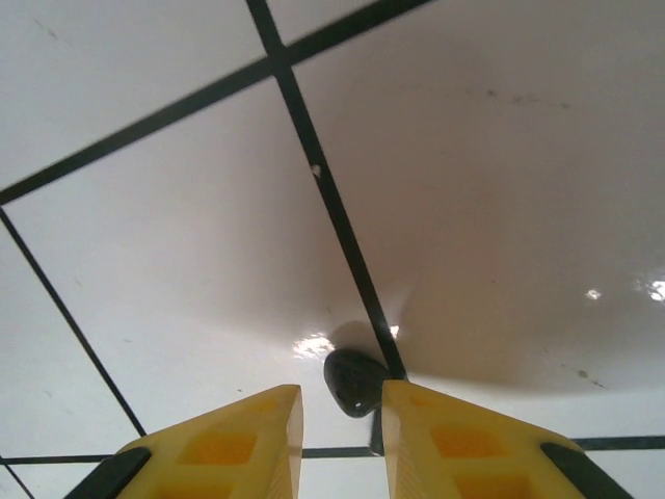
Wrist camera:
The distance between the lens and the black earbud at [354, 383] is 97 mm.
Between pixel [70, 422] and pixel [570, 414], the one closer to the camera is pixel [570, 414].
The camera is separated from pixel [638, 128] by 66 mm.
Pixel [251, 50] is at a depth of 80 mm.
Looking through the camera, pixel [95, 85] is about 93 mm away.
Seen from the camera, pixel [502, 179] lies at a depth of 76 mm.
